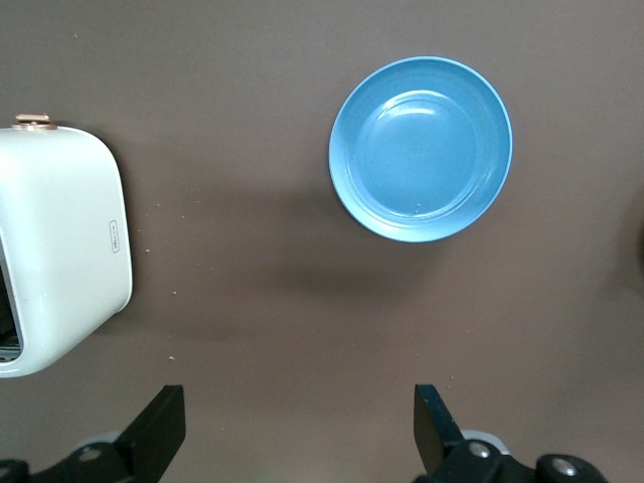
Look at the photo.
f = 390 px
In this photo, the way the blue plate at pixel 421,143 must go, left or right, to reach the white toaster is left.
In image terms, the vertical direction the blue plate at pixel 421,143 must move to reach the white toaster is down.
